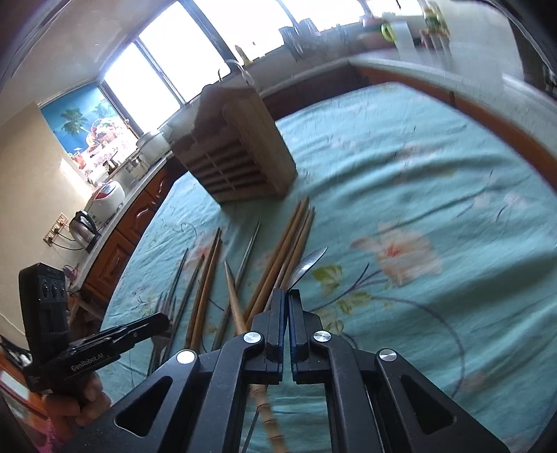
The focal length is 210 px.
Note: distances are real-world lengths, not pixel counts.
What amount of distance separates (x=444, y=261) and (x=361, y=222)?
0.278ft

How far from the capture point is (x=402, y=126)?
0.255 metres

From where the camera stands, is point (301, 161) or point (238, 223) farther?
point (301, 161)

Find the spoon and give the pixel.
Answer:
[310, 263]

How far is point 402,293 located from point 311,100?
4.119 feet

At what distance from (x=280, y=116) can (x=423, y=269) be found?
4.194 ft

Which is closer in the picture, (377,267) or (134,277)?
(377,267)

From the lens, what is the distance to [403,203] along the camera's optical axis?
175 mm

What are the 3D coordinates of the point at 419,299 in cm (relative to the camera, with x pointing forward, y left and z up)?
(11.8, -9.1, -4.0)

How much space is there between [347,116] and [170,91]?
6.968 feet

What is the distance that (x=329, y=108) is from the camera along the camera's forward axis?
1.444 ft

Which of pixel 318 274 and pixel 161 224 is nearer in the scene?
pixel 318 274

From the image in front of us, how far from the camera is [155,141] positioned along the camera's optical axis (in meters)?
1.540

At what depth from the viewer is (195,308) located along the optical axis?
0.706 feet

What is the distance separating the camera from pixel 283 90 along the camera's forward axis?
3.343 feet

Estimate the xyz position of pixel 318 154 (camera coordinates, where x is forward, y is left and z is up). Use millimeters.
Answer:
(311, -54, 130)

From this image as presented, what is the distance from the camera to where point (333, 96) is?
1.011m

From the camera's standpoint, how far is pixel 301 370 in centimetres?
6.6
